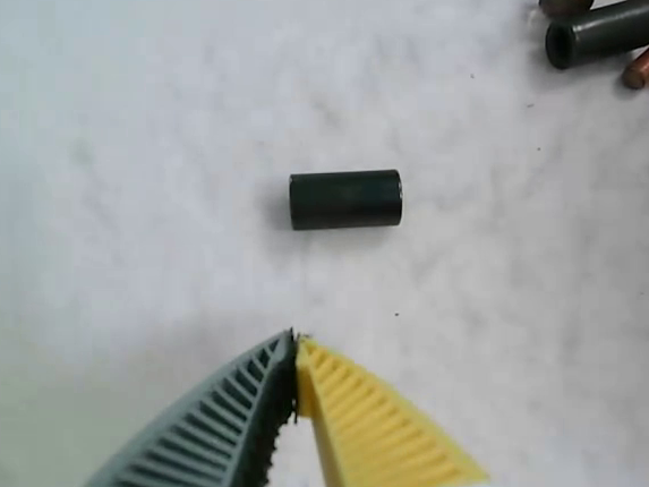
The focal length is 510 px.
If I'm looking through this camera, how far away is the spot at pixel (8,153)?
0.173 m, roughly.

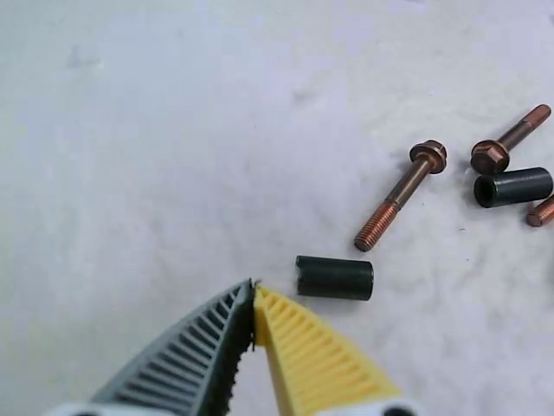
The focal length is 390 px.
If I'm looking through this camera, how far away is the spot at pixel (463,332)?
0.173 m, roughly.

